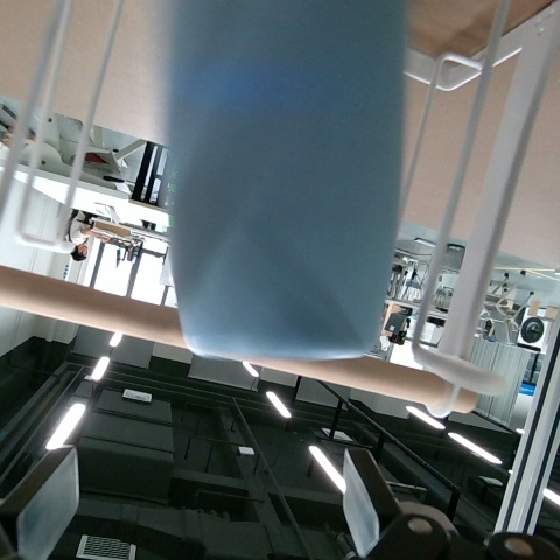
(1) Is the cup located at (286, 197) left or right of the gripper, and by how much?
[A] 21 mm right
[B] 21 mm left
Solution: A
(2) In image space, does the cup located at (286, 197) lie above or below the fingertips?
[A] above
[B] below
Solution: A
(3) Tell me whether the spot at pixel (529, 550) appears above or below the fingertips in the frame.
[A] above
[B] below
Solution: B
